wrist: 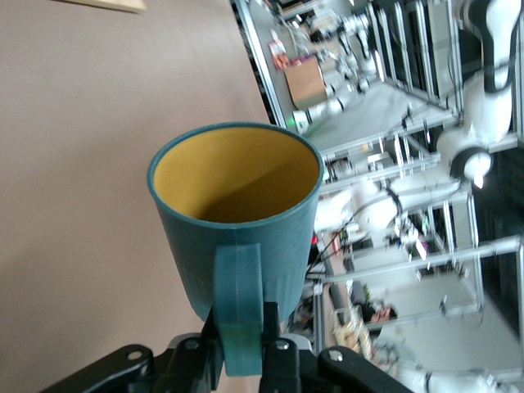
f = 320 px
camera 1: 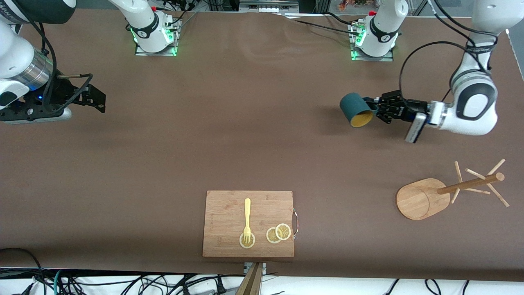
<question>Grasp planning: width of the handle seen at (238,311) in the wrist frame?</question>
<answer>1.8 cm</answer>
